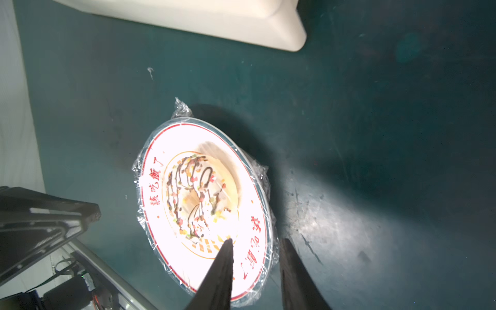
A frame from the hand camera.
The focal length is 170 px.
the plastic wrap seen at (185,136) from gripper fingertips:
5 in
